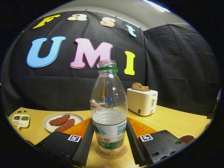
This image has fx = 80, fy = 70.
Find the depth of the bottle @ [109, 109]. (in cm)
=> 9.7 centimeters
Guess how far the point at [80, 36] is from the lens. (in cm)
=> 47.2 centimeters
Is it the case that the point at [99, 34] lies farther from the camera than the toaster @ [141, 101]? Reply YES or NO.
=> YES
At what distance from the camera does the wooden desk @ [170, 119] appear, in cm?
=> 30.9 centimeters
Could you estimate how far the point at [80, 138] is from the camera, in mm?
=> 60 millimeters
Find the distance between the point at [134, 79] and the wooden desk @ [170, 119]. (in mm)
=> 629 millimeters
